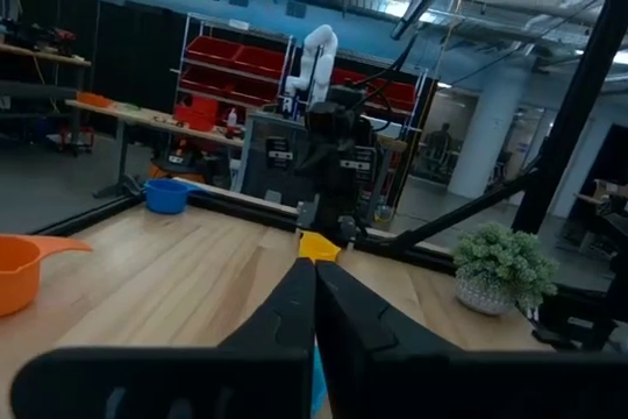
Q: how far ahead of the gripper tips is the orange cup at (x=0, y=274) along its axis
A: 19.7 centimeters
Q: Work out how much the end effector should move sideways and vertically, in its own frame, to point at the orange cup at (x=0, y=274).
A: left: 26.4 centimeters, then down: 10.9 centimeters
